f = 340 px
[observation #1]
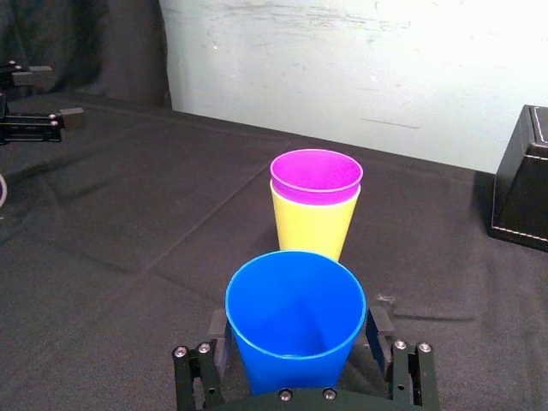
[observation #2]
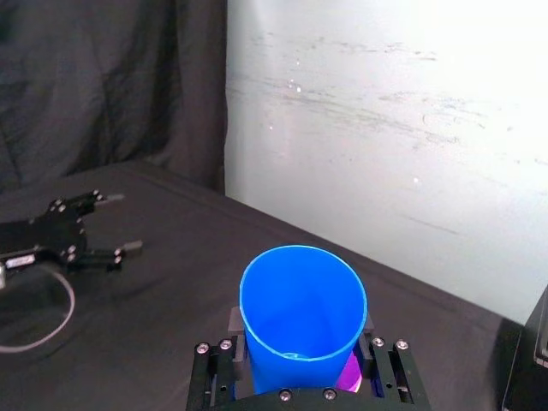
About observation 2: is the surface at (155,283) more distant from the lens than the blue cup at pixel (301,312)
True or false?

True.

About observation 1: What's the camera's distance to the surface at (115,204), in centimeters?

I'd say 36.7 cm.

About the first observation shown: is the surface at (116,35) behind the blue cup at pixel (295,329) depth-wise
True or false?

True.

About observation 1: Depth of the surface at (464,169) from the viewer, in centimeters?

About 43.6 cm from the camera.

